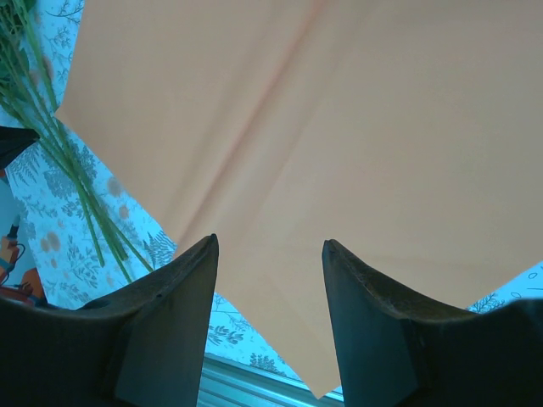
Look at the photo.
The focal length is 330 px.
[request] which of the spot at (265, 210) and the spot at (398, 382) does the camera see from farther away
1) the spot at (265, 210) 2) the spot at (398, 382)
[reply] 1)
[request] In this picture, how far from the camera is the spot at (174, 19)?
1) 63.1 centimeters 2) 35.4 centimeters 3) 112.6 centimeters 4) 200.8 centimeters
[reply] 2)
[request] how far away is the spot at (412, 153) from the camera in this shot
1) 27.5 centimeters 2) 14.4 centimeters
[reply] 1)
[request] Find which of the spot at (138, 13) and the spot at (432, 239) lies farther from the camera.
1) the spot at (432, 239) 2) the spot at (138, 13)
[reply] 2)
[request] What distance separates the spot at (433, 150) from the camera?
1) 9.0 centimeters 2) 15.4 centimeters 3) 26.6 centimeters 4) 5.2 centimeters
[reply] 3)
